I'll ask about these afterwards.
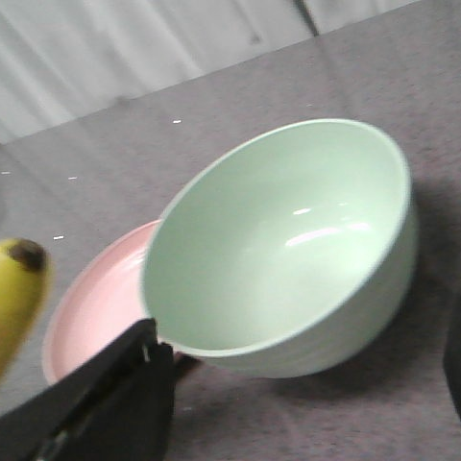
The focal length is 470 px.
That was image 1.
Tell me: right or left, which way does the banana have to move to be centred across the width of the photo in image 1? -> right
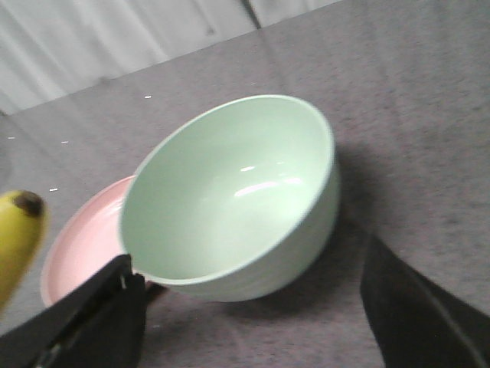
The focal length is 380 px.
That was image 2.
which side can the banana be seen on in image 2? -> left
